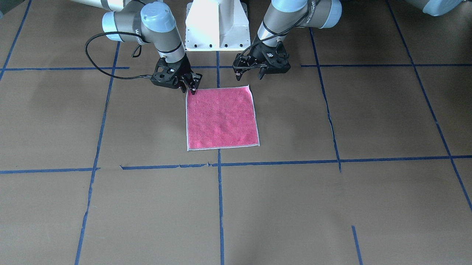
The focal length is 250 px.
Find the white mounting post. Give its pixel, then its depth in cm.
(210, 25), 100.4 cm
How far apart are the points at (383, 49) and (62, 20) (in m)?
1.352
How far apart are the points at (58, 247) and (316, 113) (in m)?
0.913
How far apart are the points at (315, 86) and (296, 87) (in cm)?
7.3
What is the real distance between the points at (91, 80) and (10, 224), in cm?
51.9
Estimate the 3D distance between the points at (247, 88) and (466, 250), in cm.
85.1
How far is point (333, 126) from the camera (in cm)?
91.4
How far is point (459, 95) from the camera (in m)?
0.997
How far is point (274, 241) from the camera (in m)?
0.746
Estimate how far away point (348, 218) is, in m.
0.781
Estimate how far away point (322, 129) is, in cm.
90.5
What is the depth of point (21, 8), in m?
1.067
